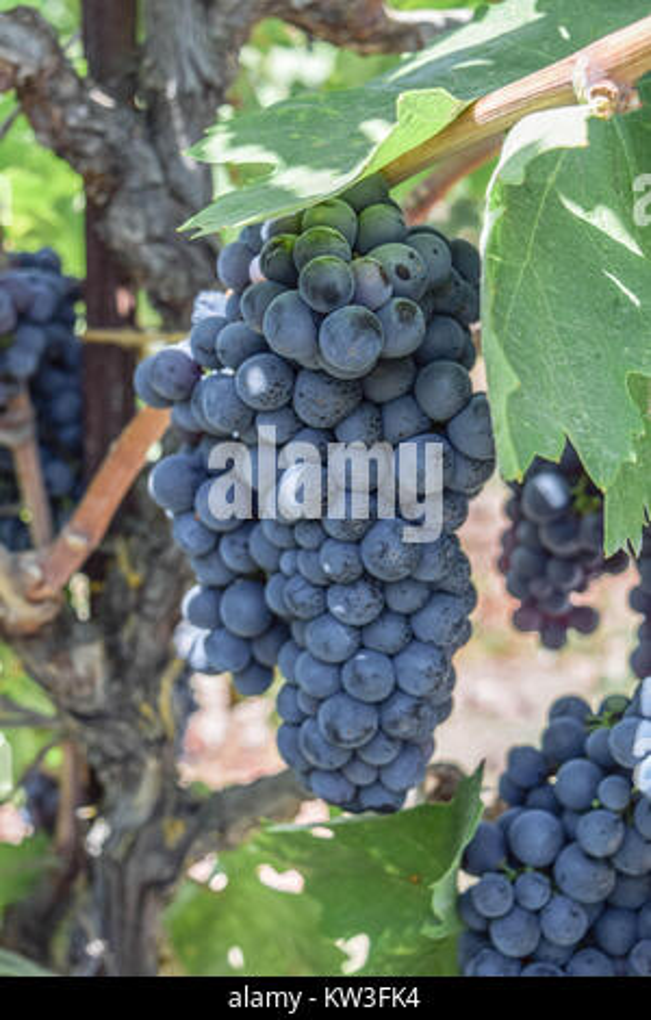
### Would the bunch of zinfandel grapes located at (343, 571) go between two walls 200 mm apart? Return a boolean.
true

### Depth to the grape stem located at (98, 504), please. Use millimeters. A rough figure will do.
634

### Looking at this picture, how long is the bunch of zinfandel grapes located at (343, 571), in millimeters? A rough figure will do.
172

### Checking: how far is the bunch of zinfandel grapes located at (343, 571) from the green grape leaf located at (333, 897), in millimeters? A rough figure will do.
137

